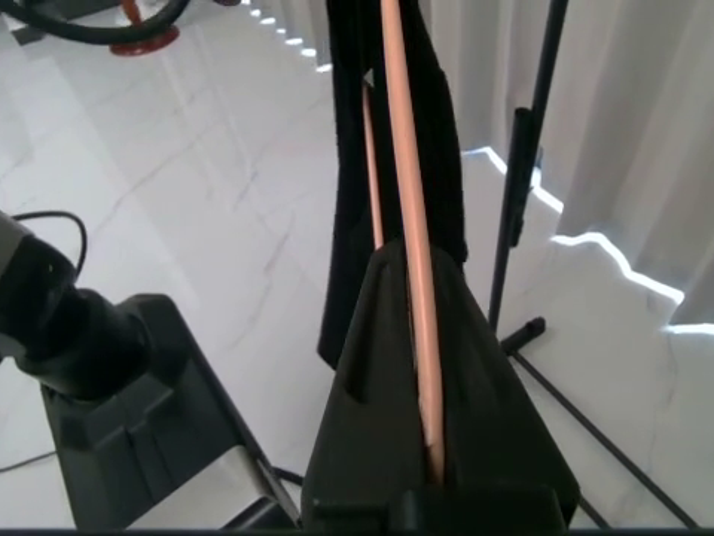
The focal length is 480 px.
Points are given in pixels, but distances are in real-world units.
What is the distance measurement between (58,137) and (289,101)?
1054 mm

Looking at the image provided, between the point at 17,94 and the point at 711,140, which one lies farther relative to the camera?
the point at 17,94

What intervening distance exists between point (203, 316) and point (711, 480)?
135.4 cm

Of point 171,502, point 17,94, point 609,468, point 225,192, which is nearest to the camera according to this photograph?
point 171,502

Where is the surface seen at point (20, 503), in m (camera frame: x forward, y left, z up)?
(1.115, 0.780, -0.546)

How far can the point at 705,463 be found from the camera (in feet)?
3.442

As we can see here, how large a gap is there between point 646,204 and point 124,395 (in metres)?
1.477

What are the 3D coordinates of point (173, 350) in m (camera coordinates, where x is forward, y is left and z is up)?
(0.470, 0.178, -0.080)

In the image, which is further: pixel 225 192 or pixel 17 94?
pixel 17 94

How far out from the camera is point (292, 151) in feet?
6.330

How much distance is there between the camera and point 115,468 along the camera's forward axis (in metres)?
0.414

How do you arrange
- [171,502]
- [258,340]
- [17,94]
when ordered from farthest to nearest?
[17,94] → [258,340] → [171,502]

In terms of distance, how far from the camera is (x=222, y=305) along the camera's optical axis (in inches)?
58.34

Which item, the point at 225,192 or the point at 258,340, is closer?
the point at 258,340

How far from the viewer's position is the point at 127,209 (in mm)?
1807

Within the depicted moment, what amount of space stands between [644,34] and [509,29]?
1.539 ft

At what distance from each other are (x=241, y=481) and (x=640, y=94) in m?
1.303

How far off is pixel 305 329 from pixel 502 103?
3.429 ft

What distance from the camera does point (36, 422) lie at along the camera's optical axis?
124.2 cm

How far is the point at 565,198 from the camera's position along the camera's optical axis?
152.2 cm

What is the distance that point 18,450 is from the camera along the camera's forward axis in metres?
1.197

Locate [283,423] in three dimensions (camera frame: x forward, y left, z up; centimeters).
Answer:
(122.9, 18.7, -39.6)

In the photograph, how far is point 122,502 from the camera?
1.301 ft
